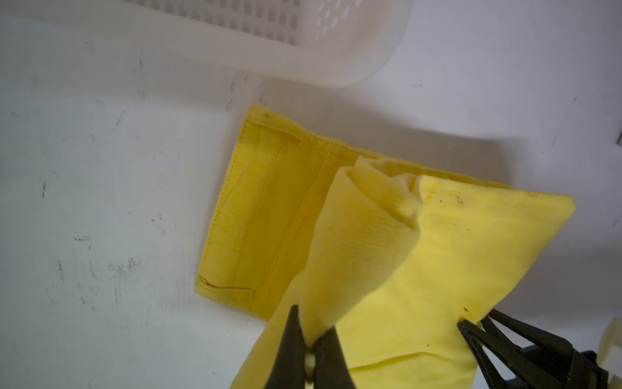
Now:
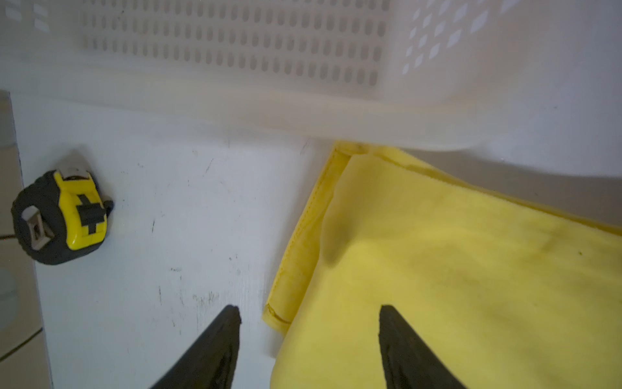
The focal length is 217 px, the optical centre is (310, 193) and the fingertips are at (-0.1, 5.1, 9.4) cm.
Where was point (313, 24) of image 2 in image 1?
out of view
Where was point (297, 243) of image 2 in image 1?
[222, 212]
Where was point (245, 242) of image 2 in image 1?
[170, 202]
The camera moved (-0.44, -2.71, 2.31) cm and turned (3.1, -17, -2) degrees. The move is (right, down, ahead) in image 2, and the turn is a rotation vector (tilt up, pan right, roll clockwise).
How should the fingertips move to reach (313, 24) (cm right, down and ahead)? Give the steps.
Match in image 1: out of view, so can't triangulate
Estimated depth ≈ 16.9 cm
Right of the camera ≈ 0.2 cm
Down from the camera ≈ -12.3 cm
Offset = (right, down, depth) - fingertips = (0.2, -12.3, 16.9) - (-0.1, 5.1, 9.4) = (0.3, -17.4, 7.5) cm
Between the fingers? no
